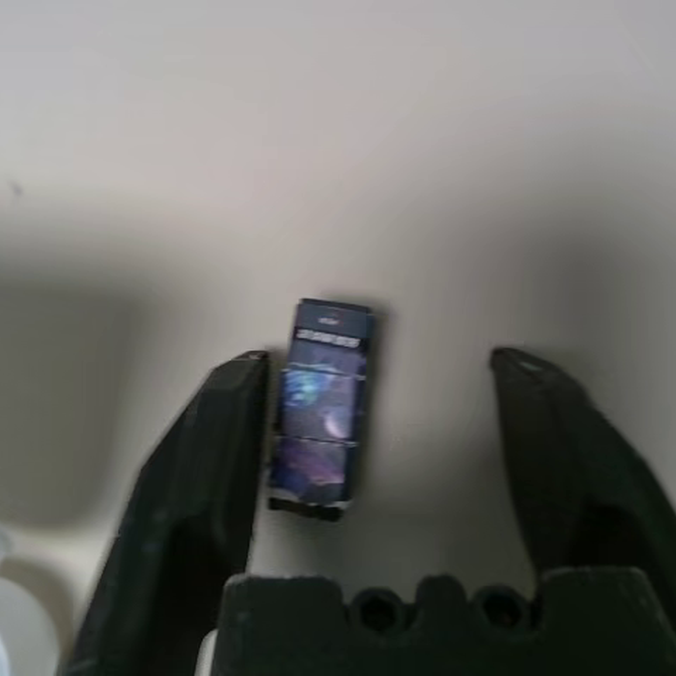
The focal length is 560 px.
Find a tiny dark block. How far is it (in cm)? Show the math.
Pixel: (320, 406)
Edge pixels: (310, 507), (335, 302)
Size in the image = √((335 - 310)² + (507 - 302)²) = 207 px
True size ≈ 4.2 cm
Depth = focal length × true size / size in the image = 560 × 4.2 / 207 = 11.4 cm
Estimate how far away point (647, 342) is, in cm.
11.6
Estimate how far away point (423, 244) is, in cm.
12.4
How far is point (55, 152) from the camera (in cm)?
13.7
